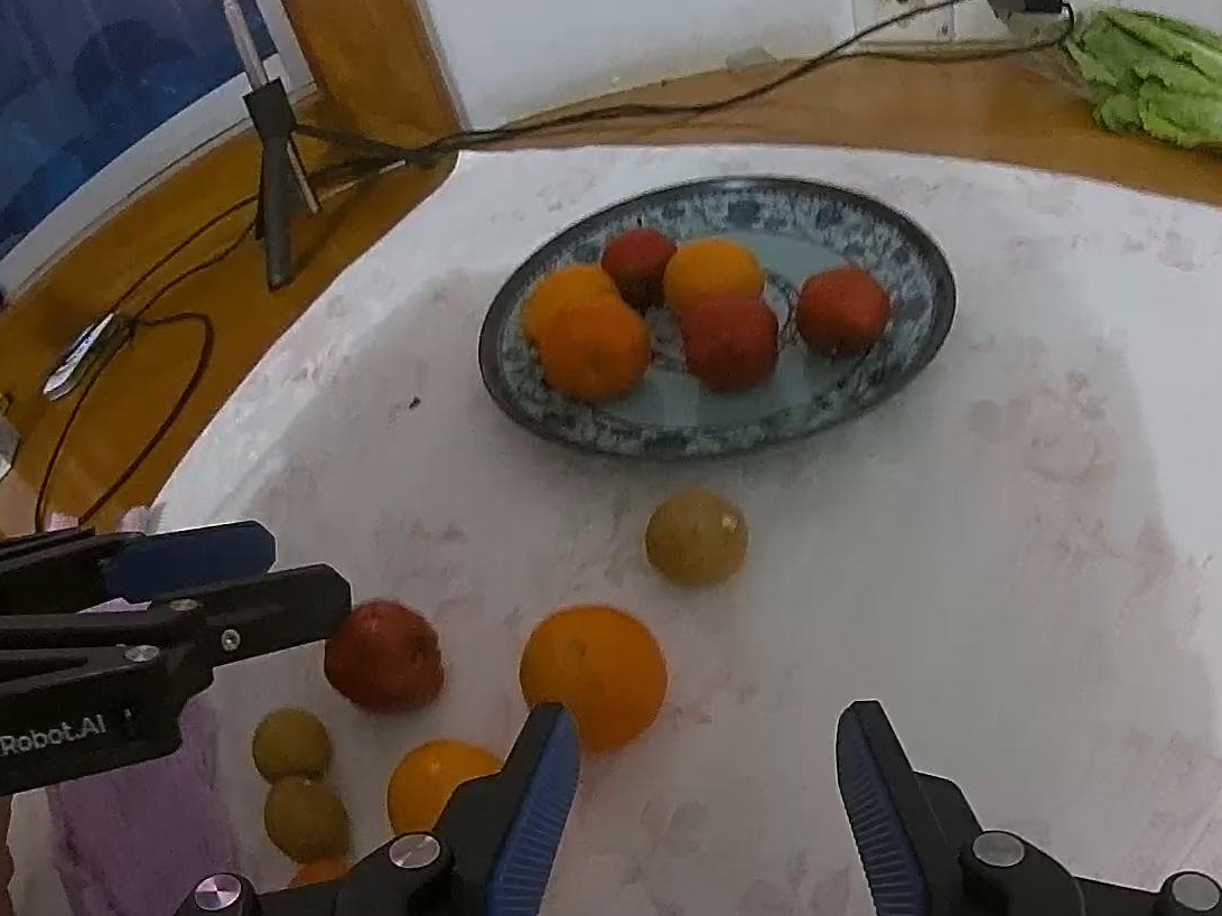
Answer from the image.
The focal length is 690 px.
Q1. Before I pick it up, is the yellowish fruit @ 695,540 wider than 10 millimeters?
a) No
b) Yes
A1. b) Yes

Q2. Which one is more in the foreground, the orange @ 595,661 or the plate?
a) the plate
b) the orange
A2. b) the orange

